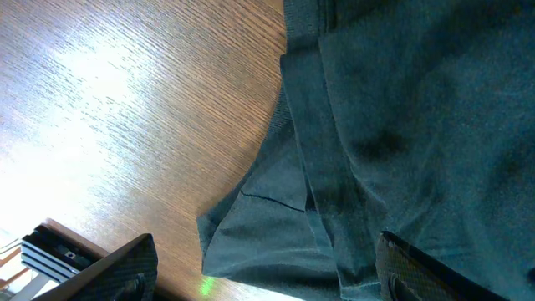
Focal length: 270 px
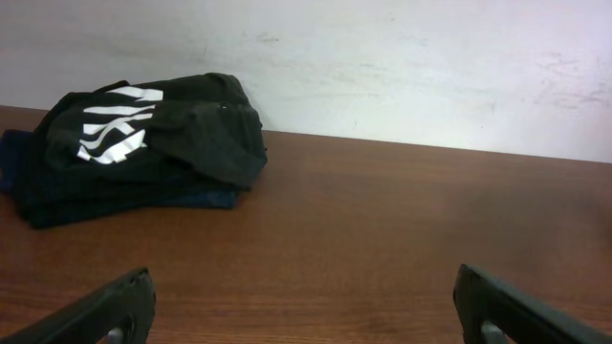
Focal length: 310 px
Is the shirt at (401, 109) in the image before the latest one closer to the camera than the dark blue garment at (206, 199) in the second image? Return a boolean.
True
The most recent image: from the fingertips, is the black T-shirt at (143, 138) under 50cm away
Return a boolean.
True
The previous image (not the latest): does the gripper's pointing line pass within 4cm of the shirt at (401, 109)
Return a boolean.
False
